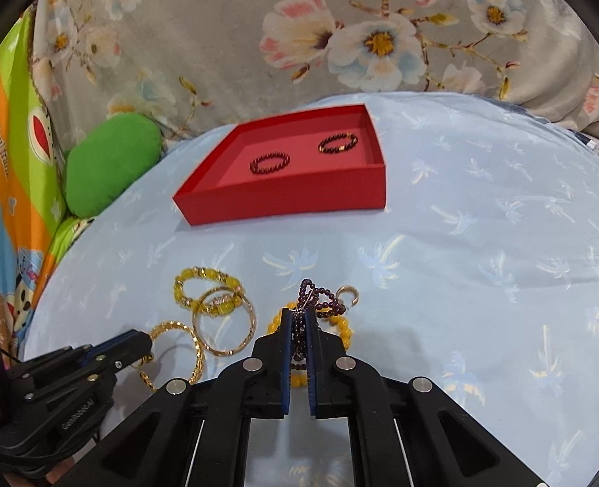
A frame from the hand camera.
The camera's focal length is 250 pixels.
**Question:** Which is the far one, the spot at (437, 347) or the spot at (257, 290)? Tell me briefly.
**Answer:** I'd go with the spot at (257, 290).

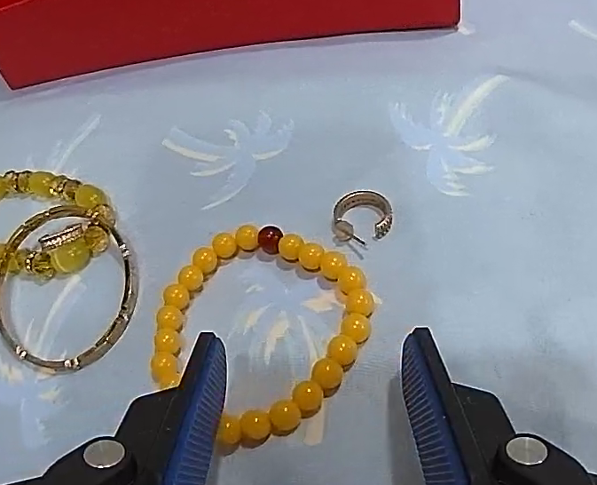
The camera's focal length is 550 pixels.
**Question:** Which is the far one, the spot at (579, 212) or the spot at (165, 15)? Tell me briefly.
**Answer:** I'd go with the spot at (165, 15).

